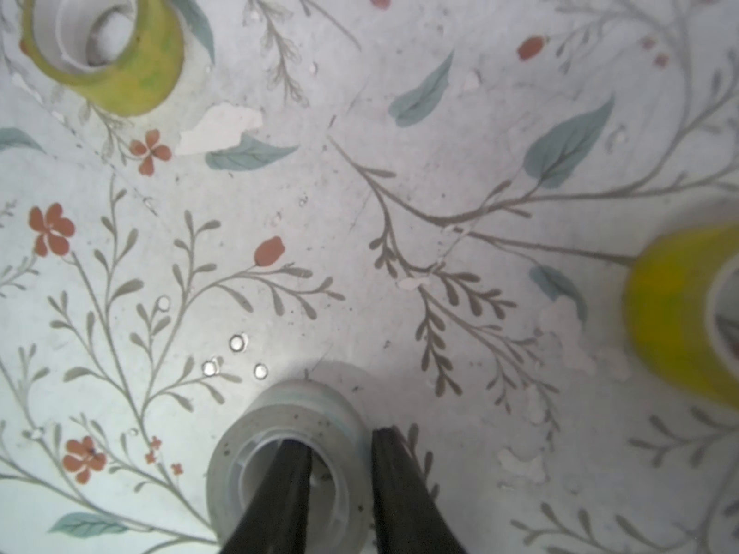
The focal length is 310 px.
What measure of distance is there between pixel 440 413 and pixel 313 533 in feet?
0.16

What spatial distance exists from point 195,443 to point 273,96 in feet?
0.38

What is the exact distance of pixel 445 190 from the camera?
10.3 cm

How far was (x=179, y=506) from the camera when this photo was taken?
0.10 meters

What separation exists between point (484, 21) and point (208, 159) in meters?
0.10

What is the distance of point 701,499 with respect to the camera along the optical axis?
0.336 feet

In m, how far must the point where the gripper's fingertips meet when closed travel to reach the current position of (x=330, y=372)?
0.02

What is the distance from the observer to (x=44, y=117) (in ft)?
0.34

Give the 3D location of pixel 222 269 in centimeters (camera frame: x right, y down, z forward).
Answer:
(-5.1, -0.3, 10.3)

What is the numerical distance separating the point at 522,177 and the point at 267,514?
10.9 cm

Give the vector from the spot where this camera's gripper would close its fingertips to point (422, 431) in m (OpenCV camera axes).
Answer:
(0.026, -0.003, 0.008)

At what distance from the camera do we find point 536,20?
0.10 m

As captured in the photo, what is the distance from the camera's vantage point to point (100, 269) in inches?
4.08

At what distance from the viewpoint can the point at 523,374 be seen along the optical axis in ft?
0.34

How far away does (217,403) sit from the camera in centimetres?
10.4

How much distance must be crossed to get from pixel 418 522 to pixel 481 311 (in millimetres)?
58

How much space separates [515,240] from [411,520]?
0.08 meters

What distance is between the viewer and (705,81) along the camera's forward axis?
0.10m

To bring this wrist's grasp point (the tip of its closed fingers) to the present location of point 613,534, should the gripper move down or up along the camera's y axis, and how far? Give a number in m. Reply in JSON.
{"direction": "down", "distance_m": 0.023}

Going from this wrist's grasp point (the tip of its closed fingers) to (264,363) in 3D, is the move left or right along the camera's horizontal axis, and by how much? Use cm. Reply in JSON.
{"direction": "left", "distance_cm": 2.7}

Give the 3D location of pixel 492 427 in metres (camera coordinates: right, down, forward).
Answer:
(0.038, 0.044, 0.103)

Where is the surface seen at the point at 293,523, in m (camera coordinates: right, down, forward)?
(-0.017, 0.050, 0.067)
